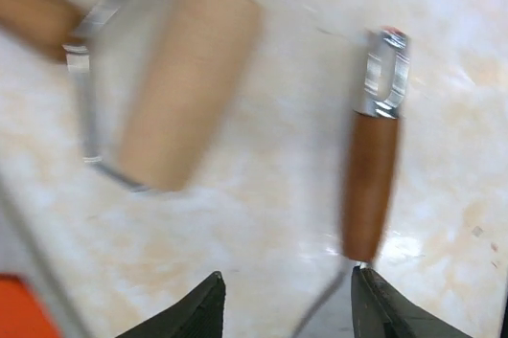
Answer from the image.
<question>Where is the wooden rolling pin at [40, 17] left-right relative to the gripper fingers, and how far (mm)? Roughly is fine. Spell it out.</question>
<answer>Left one hundred eleven millimetres</answer>
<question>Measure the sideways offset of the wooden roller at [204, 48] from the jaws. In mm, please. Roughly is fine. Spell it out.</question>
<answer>Left thirty-eight millimetres</answer>
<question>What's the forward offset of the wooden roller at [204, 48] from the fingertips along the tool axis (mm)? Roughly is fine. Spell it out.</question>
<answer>Eighty-seven millimetres</answer>
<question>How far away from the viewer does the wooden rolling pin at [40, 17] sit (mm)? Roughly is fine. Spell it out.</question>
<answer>One hundred seventy-eight millimetres</answer>
